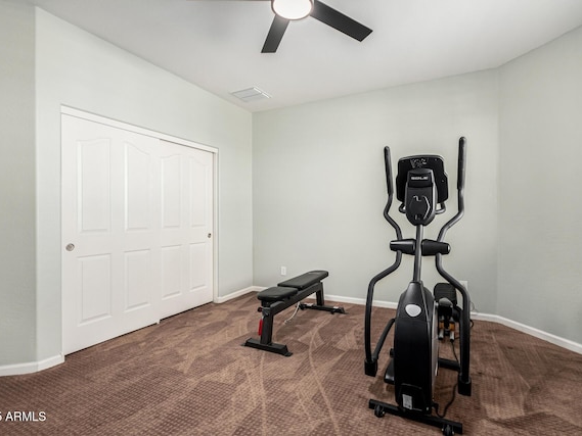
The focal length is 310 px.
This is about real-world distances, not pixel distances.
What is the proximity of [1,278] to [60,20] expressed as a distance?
202 cm

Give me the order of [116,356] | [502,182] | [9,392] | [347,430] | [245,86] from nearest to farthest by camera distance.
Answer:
[347,430], [9,392], [116,356], [502,182], [245,86]

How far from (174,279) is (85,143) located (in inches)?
65.8

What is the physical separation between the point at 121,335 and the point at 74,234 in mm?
1066

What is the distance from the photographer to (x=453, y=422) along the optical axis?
1600 millimetres

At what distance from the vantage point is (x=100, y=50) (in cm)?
278

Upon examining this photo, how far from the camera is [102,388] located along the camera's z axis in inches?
82.9

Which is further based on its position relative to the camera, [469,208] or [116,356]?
[469,208]

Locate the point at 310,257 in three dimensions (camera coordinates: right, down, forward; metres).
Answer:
(0.28, 0.55, 4.29)

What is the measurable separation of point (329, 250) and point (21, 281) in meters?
3.09

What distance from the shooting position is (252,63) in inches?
126

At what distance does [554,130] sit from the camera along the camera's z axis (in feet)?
8.86

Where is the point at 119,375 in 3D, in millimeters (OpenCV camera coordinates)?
(-1240, 1141, 2278)

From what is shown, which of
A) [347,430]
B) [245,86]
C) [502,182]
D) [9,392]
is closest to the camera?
[347,430]

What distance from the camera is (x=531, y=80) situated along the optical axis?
2.89 metres

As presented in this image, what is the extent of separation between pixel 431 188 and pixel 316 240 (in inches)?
94.2

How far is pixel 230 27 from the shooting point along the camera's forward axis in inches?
101

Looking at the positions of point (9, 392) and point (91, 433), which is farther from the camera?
point (9, 392)

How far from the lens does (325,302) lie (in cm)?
406

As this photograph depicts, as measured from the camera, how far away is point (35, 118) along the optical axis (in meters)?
2.34

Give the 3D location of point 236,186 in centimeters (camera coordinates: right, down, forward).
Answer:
(-77, -45, 446)

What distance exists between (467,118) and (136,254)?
381 centimetres

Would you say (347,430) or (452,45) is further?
(452,45)
